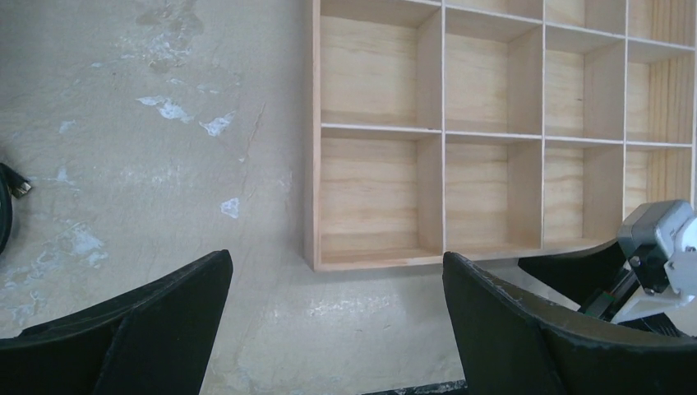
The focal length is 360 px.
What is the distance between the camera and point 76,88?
0.267 m

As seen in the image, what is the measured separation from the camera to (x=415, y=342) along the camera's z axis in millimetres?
360

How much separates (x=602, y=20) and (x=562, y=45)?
0.173 ft

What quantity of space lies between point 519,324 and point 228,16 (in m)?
0.319

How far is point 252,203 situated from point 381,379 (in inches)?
8.42

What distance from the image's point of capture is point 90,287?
27.3 centimetres

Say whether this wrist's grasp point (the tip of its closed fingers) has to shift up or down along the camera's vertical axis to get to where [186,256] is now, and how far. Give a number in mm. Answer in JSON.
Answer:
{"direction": "down", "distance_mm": 23}

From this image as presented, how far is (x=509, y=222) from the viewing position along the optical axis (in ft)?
1.267

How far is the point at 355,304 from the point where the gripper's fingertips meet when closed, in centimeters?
20.6

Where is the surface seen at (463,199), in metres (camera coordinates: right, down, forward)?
(0.115, 0.001, 0.372)

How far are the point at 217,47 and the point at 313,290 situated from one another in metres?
0.228

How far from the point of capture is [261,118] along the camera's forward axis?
30.9 centimetres

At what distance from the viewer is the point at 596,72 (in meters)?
0.394

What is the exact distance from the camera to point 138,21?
278 millimetres

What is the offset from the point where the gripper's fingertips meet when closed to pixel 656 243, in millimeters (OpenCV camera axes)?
(179, 1, 50)

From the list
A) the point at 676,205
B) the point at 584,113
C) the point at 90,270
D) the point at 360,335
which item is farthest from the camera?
the point at 584,113

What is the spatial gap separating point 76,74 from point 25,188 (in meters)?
0.093

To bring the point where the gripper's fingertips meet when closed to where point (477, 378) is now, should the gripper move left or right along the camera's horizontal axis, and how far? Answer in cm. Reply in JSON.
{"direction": "right", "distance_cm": 4.5}

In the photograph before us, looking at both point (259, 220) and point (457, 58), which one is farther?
point (457, 58)

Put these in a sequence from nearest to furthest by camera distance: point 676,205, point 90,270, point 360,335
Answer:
point 676,205 < point 90,270 < point 360,335

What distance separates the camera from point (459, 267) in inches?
4.93

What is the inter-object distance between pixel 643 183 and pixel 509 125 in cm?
22.5

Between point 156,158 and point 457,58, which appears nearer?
point 156,158

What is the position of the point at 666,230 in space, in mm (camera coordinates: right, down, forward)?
(178, 18, 199)

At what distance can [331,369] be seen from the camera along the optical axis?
0.334m

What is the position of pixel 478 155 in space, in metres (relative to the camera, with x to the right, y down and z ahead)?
(0.134, -0.046, 0.376)

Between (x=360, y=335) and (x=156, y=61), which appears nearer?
(x=156, y=61)
